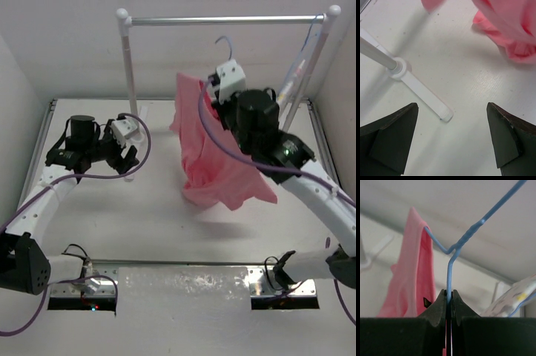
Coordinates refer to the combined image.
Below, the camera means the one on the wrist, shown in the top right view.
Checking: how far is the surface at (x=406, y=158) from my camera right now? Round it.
12 cm.

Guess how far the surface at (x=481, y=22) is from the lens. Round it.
35 cm.

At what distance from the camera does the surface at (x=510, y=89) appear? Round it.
33 cm.

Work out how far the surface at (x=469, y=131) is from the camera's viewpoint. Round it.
33 cm.

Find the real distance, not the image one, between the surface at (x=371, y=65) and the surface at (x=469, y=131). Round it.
32 cm.

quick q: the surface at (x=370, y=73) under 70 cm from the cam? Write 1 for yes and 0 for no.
1

